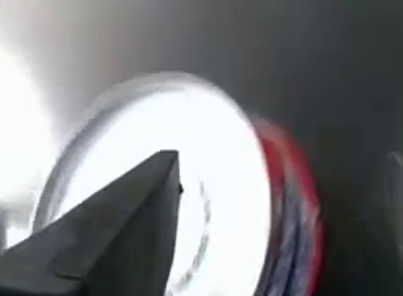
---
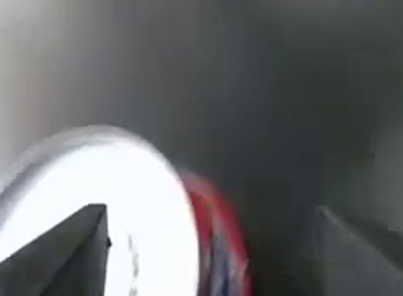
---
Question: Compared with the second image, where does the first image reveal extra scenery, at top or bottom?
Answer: Bottom.

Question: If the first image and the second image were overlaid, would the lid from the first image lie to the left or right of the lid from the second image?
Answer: Right.

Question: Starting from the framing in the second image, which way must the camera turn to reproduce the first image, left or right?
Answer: Left.

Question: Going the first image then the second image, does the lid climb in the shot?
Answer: No.

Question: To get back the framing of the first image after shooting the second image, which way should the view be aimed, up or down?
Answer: Down.

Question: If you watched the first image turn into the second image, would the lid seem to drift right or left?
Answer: Left.

